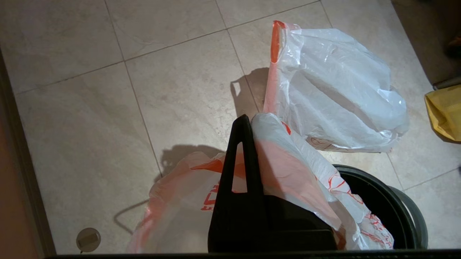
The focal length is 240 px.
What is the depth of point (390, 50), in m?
0.695
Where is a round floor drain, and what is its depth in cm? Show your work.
Pixel: (88, 236)
Edge pixels: (76, 240), (100, 240)
Apparent size = 100 - 76 = 24 px
Actual size: about 6.1 cm
Distance = focal length * actual size / apparent size = 240 * 6.1 / 24 = 61.0 cm
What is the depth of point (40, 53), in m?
0.648
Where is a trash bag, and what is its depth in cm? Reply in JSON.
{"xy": [332, 96], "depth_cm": 41.2}
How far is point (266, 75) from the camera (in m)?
0.672
